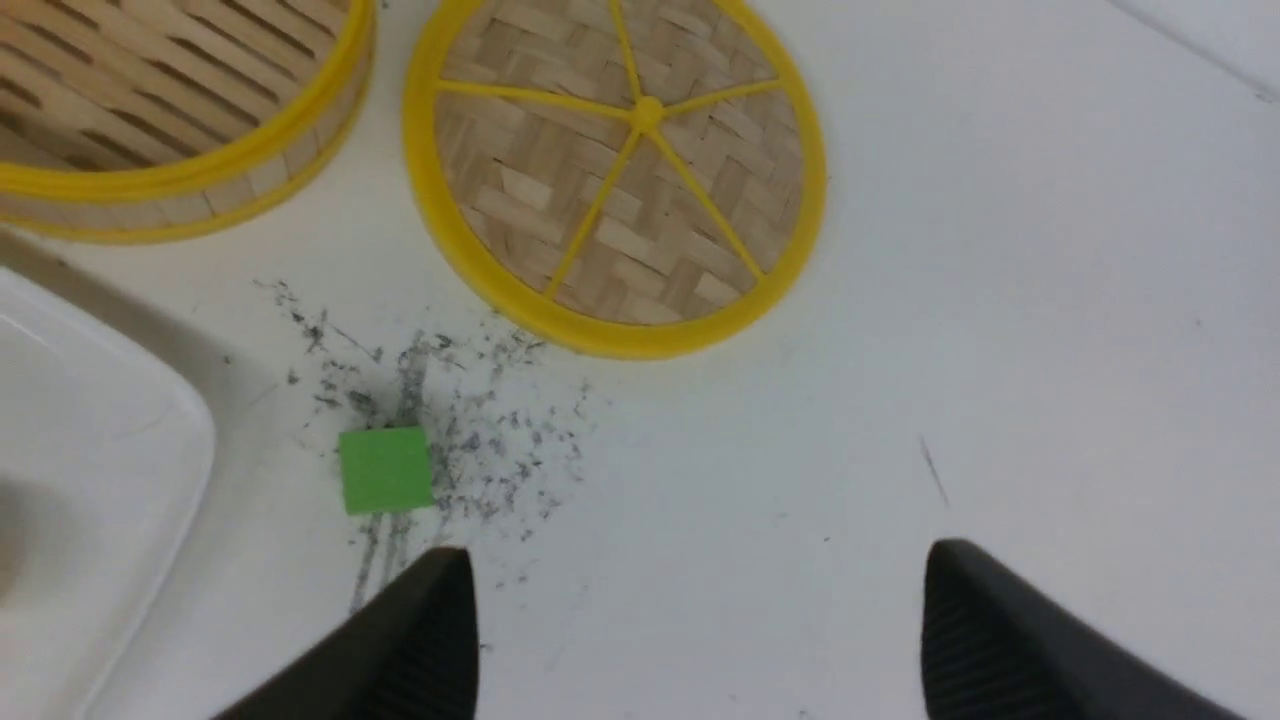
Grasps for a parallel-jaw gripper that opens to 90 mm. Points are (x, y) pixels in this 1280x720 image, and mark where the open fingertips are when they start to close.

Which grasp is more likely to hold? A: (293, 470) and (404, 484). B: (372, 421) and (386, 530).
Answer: B

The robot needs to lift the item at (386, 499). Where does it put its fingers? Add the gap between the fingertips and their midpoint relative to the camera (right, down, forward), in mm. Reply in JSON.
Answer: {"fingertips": [[318, 479], [451, 469]], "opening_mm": 58, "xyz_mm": [-124, 44, 411]}

